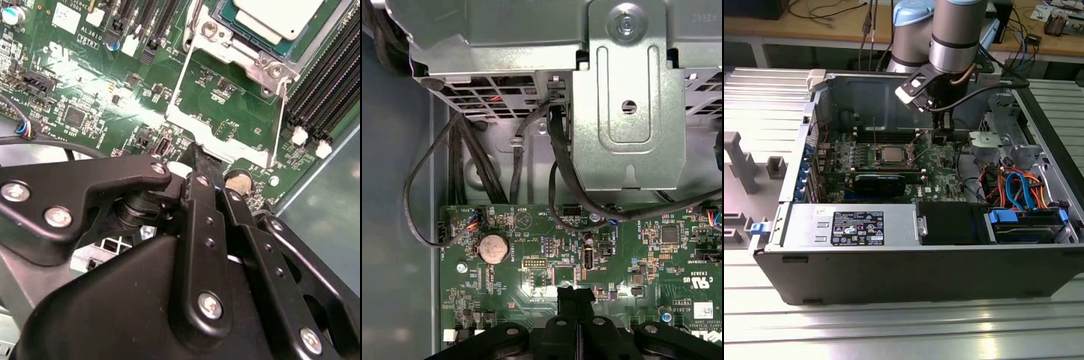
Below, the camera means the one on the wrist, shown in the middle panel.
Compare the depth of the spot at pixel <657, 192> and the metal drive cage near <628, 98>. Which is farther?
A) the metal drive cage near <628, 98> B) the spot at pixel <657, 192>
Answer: B
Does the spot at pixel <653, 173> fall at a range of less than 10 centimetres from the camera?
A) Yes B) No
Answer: B
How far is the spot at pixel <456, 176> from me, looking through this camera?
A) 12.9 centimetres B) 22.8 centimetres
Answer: B
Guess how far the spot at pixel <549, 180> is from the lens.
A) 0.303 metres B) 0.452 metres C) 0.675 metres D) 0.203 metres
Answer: D
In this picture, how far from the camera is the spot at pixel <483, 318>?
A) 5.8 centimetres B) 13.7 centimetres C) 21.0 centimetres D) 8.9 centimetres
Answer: C
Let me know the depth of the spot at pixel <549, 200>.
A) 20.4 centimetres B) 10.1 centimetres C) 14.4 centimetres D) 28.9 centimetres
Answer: A
